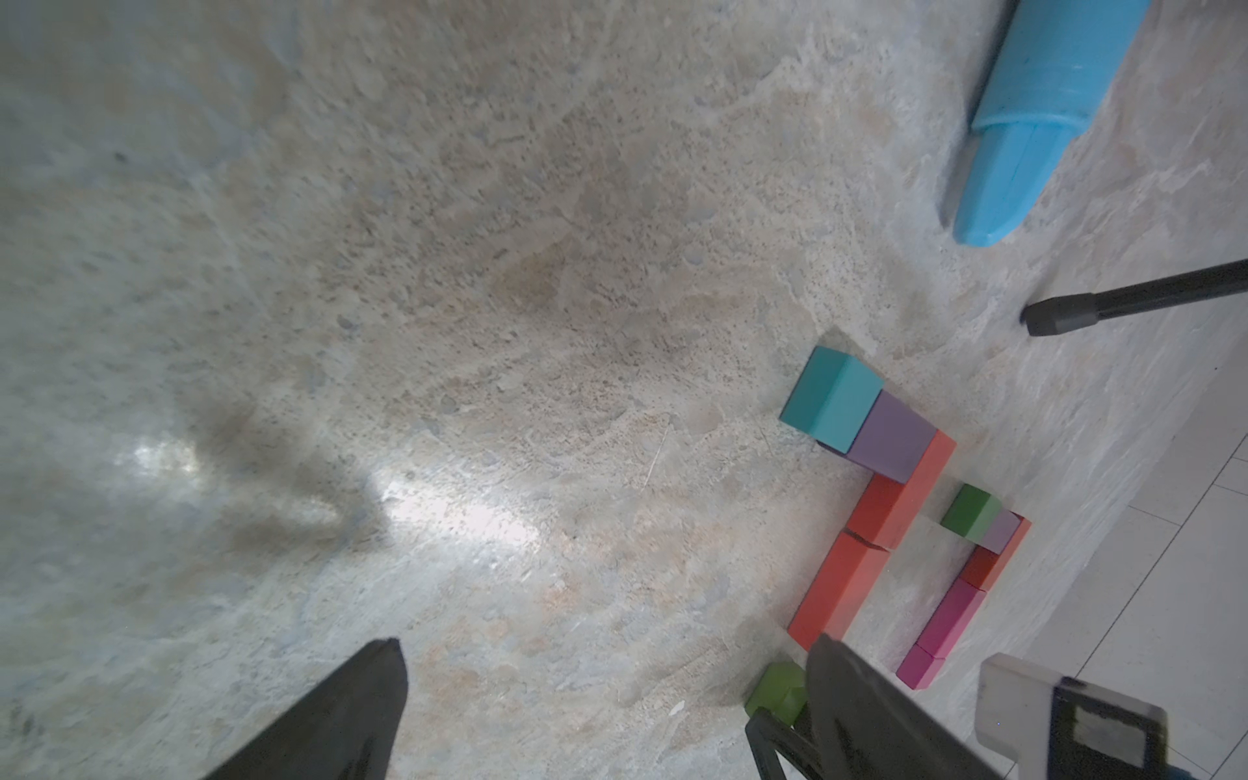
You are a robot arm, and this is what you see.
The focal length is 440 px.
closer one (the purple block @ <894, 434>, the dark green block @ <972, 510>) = the purple block
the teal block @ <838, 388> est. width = 1 inch
